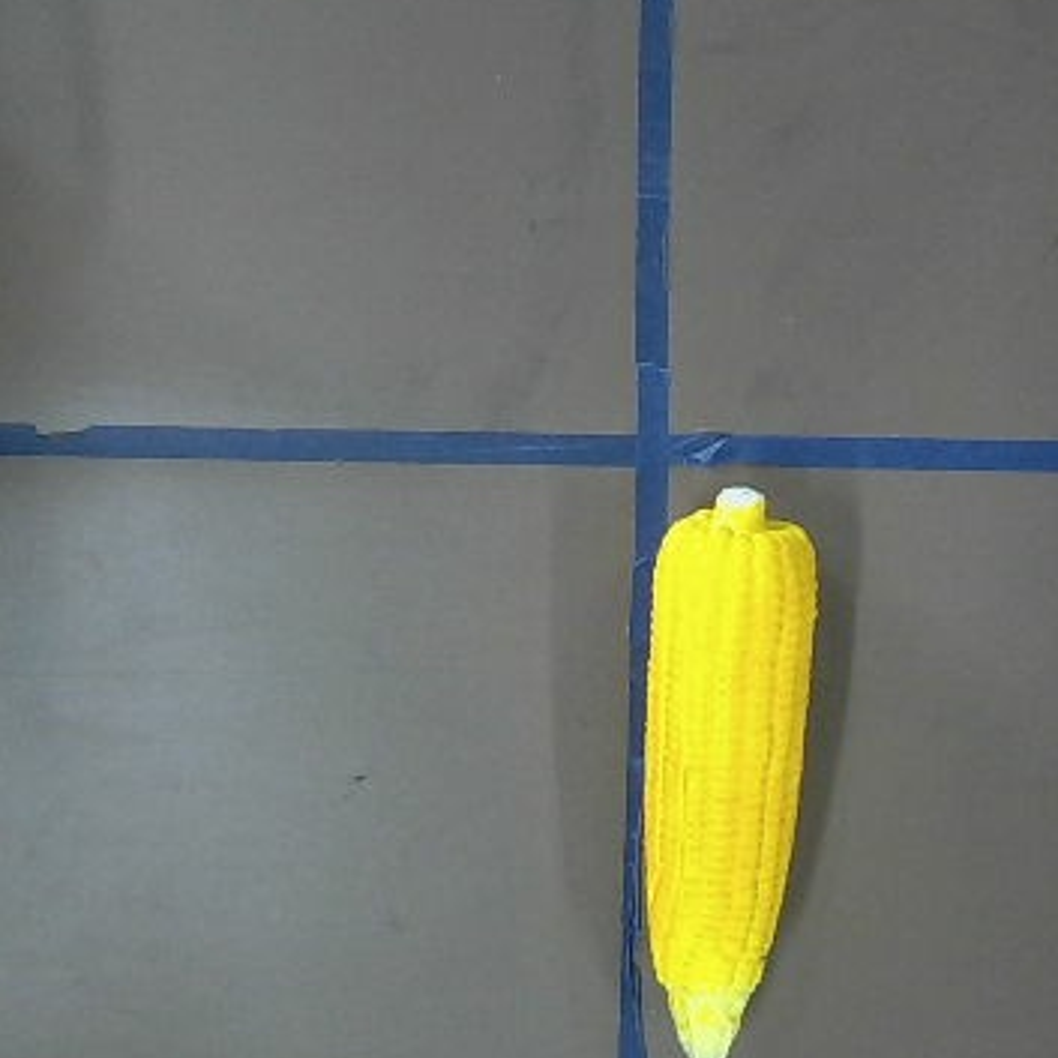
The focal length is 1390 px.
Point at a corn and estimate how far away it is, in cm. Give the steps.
Location: (735, 579)
Opposite edges: (645, 773), (797, 783)
Size in the image = sqrt((797 - 645)^2 + (783 - 773)^2) = 152 px
True size ≈ 4.6 cm
Distance = focal length * true size / size in the image = 1390 * 4.6 / 152 = 42.1 cm
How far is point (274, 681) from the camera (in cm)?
44.8
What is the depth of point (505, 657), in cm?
44.9
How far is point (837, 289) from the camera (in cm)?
42.8
